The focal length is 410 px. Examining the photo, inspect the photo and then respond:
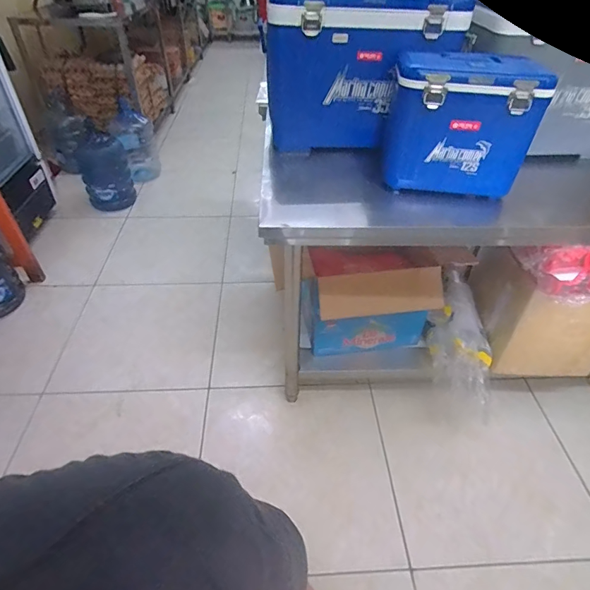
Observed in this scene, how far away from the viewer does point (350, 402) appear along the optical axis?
4.921ft

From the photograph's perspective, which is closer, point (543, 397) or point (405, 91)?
point (405, 91)

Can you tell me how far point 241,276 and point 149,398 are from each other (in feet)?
2.961

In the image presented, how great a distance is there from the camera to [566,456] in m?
1.413

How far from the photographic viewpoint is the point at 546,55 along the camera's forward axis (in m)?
1.041

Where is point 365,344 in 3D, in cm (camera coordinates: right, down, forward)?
(25.4, 17.8, 144.8)

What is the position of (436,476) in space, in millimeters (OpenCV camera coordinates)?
(457, 585, 1309)

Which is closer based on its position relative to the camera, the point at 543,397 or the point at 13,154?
the point at 543,397

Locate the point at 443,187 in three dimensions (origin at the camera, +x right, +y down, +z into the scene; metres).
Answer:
(0.375, -0.272, 1.022)

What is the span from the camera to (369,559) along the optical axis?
112.8 centimetres

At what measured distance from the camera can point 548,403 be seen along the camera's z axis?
60.45 inches

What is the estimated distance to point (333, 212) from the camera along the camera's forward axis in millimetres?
1096

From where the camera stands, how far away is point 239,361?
1.647 m

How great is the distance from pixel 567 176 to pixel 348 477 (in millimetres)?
1207

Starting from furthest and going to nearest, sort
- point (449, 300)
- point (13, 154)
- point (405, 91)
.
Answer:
point (13, 154) > point (449, 300) > point (405, 91)

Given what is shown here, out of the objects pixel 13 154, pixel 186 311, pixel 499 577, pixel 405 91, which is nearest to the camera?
pixel 405 91

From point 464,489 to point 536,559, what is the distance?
0.782ft

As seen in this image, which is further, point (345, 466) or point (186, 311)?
point (186, 311)

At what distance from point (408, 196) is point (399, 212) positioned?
0.149 ft

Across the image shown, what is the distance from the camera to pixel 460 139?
0.943 meters

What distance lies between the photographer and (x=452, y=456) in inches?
53.20

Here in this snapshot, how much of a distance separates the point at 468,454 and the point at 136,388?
1.229 meters

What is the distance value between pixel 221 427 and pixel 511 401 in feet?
3.590
